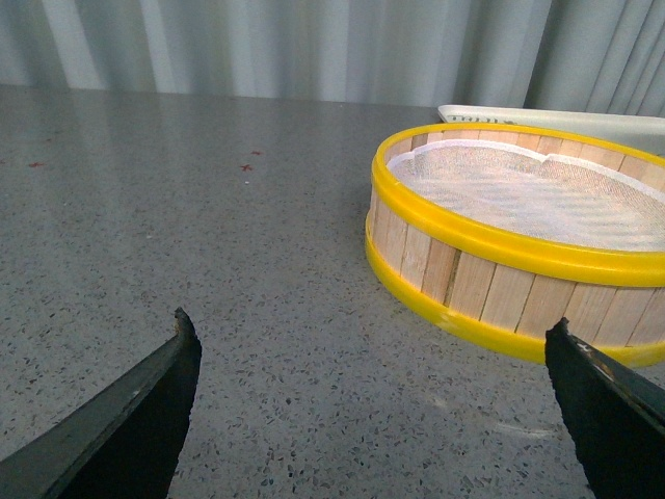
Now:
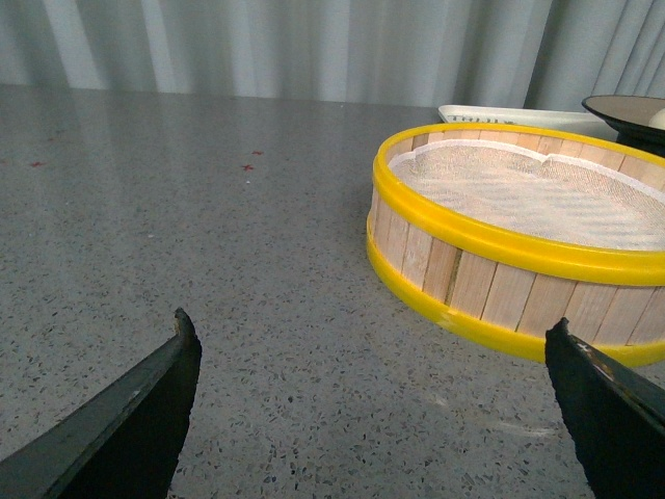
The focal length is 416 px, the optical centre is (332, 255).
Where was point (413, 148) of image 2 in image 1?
[412, 148]
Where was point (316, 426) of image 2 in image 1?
[314, 428]
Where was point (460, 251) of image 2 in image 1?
[459, 251]
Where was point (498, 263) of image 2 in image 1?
[497, 264]
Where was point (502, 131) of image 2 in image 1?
[502, 131]
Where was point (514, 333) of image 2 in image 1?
[514, 334]
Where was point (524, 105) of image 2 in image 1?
[523, 105]
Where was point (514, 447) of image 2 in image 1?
[513, 449]
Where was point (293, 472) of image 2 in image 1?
[291, 475]
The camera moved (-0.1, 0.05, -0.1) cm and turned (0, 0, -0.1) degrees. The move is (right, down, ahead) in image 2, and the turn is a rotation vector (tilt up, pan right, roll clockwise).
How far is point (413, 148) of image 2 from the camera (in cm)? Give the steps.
In image 1: (412, 148)
Lens distortion: small
Corrected for the turn = (412, 148) rotated by (0, 0, 0.1) degrees = (412, 148)
Parallax in x = 412 - 413 = -1 px, too small to triangulate
Estimated depth ~ 33.4 cm
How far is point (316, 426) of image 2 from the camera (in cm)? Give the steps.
In image 1: (314, 428)
Lens distortion: small
Corrected for the turn = (314, 428) rotated by (0, 0, 0.1) degrees = (314, 428)
Parallax in x = 314 - 316 = -2 px, too small to triangulate
Estimated depth ~ 17.5 cm
